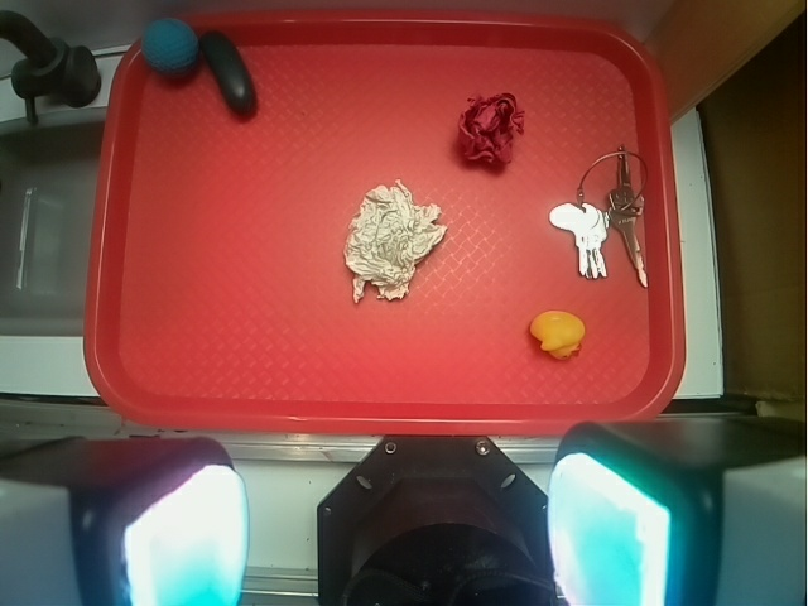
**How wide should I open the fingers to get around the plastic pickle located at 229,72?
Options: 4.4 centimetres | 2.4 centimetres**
2.4 centimetres

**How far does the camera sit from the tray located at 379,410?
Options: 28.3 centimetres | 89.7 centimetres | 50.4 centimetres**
28.3 centimetres

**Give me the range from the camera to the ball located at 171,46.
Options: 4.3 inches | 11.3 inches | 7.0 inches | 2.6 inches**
11.3 inches

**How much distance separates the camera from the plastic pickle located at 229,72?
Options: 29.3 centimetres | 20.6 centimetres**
29.3 centimetres

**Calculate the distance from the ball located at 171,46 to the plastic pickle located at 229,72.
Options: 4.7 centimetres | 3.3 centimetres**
4.7 centimetres

